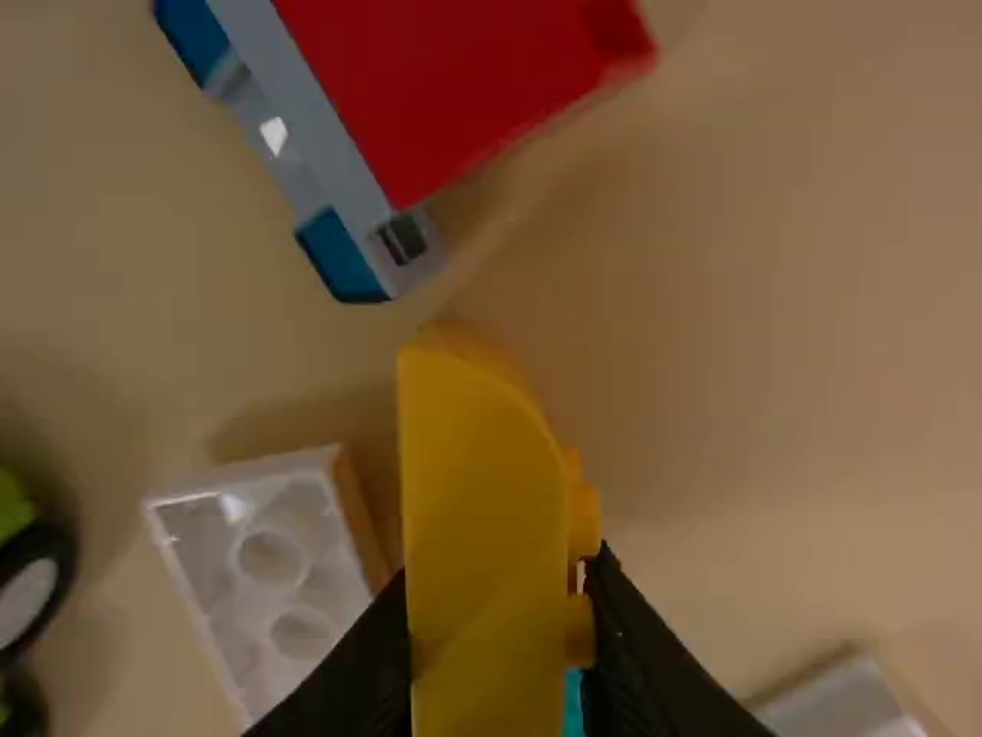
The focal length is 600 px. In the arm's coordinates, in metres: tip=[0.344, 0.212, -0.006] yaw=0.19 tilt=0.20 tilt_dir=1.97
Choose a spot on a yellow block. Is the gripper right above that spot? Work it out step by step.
Yellow block: at (482, 522)
Going straight down, the gripper lands at: (507, 591)
Offset right in the picture ~ -0.001 m
Offset up in the picture ~ 0.025 m
Picture right, in the arm's axes = (cos(yaw), sin(yaw)) = (cos(0.19), sin(0.19)) = (0.982, 0.189)
Picture up, in the arm's axes = (-sin(yaw), cos(yaw)) = (-0.189, 0.982)
Move = offset right * picture right + offset up * picture up = -0.001 * (0.982, 0.189) + 0.025 * (-0.189, 0.982) = (-0.006, 0.024) m
Goal = tip + move = (0.344, 0.212) + (-0.006, 0.024) = (0.338, 0.236) m
Length of the move = sqrt((-0.006)**2 + 0.024**2) = 0.025 m
Lined up (within 0.02 m)? 0.025 >= 0.02, so no
